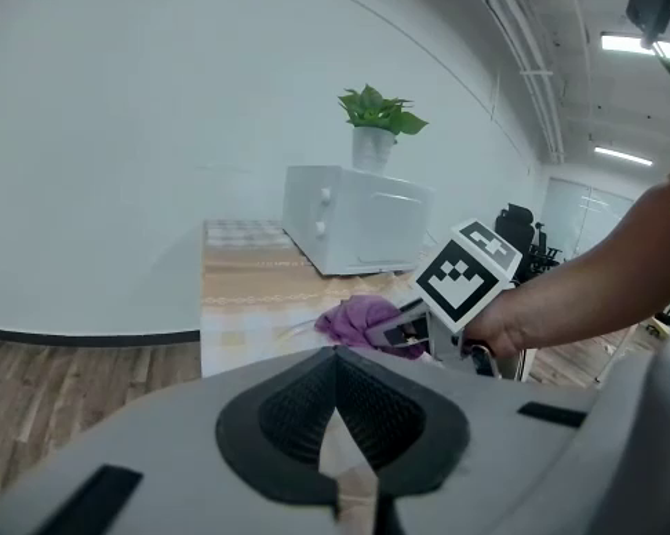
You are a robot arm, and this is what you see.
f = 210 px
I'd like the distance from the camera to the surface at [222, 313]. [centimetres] approx. 31.0cm
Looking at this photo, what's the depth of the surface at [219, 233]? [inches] approx. 25.4in
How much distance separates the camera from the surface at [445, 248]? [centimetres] approx. 16.4cm
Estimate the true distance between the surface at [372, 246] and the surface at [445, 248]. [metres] approx. 0.326m
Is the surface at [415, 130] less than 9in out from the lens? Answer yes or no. no
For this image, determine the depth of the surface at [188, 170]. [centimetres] approx. 73.0cm
